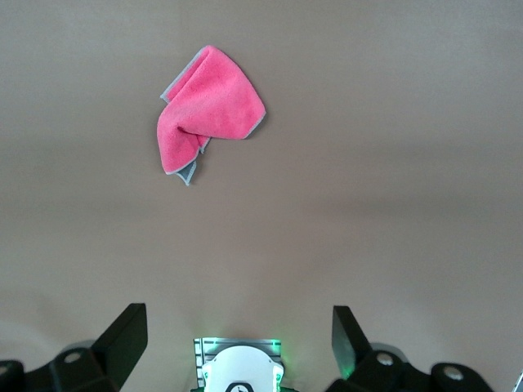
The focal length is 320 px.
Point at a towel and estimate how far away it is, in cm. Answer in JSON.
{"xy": [208, 110], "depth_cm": 47.5}
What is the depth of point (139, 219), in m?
0.595
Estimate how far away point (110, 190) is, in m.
0.574
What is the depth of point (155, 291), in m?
0.657
